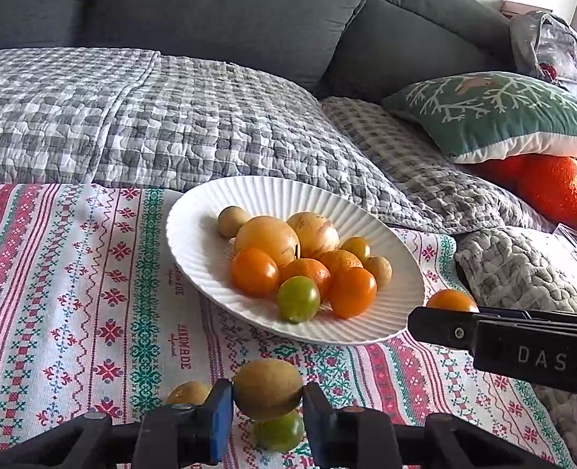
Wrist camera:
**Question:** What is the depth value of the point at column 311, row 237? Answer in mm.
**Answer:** The camera is 314 millimetres from the point at column 311, row 237.

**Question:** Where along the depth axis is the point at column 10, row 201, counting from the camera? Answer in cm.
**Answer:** 29.8 centimetres from the camera.

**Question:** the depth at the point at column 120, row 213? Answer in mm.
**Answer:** That's 337 millimetres.

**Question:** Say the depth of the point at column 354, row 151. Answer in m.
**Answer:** I'd say 0.507 metres.

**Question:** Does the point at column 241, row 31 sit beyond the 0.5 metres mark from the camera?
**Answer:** yes

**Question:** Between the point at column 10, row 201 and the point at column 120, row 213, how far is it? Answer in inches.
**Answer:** Straight line: 4.2 inches.

